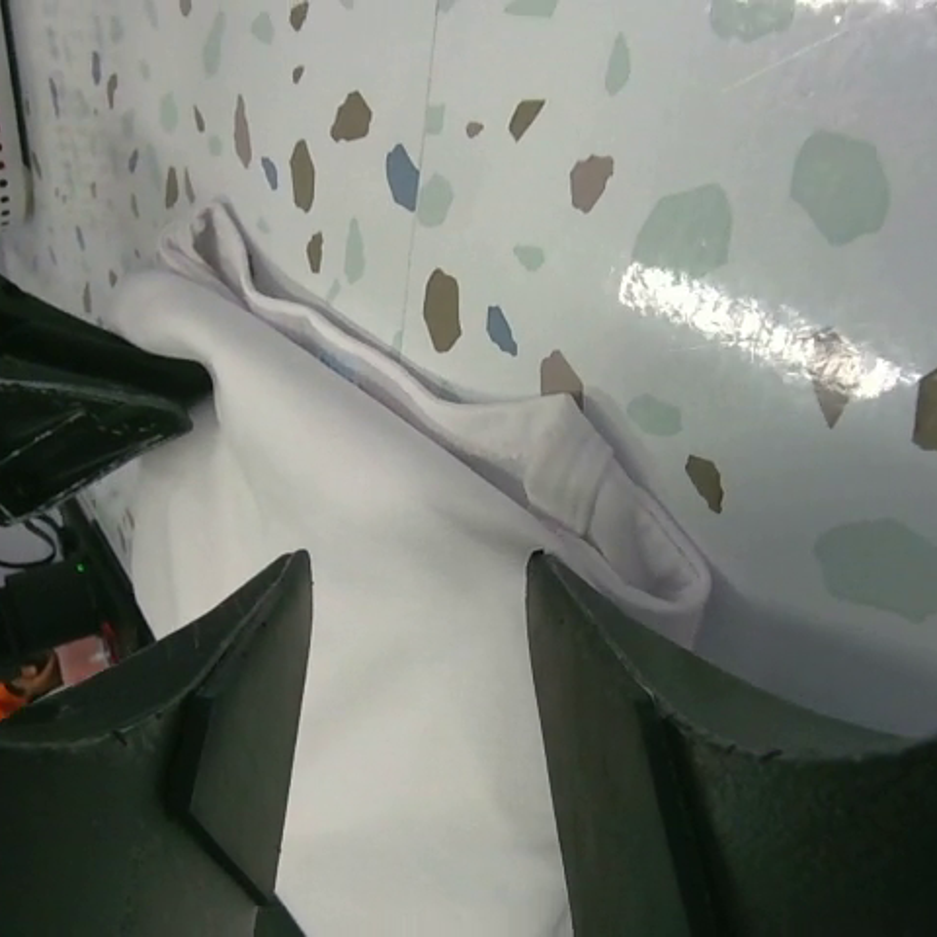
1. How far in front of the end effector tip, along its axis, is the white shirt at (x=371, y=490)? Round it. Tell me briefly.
The white shirt at (x=371, y=490) is 4 centimetres ahead.
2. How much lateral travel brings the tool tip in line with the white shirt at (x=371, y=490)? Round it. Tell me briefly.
From here, 1 centimetre left.
